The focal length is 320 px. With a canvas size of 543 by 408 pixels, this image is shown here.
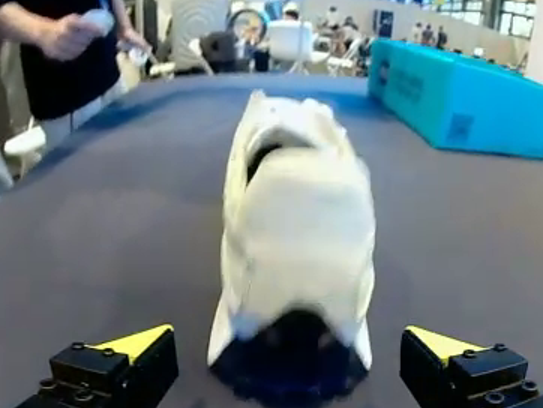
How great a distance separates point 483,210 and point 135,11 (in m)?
4.90

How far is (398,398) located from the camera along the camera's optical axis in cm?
14.0

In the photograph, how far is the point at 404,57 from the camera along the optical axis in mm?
511

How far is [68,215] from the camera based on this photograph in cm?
28.8

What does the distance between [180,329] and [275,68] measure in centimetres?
303.5

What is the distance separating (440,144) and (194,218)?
37.9 centimetres

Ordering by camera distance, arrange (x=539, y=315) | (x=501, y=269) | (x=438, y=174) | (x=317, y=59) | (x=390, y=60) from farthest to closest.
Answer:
(x=317, y=59)
(x=390, y=60)
(x=438, y=174)
(x=501, y=269)
(x=539, y=315)

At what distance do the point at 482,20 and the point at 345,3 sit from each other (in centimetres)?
297.2

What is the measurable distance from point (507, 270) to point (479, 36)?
6708mm

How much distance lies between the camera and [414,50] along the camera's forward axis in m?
0.47

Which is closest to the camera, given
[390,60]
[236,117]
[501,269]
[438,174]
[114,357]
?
[114,357]

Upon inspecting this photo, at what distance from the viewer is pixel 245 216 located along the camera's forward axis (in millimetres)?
113

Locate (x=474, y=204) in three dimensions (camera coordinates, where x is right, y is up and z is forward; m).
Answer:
(0.230, 0.001, 0.307)

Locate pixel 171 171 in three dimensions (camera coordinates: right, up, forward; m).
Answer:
(-0.119, 0.039, 0.363)

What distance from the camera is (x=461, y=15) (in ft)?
15.65

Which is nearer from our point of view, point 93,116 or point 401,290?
point 401,290

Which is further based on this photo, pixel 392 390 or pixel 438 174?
pixel 438 174

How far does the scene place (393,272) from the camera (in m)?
0.23

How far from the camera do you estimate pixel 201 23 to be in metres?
2.77

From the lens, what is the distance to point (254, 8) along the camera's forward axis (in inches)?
117.27

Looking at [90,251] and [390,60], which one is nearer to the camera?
[90,251]

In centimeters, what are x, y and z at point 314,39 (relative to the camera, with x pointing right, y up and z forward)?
(38.2, 155.7, 268.5)

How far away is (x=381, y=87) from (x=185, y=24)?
2.91m
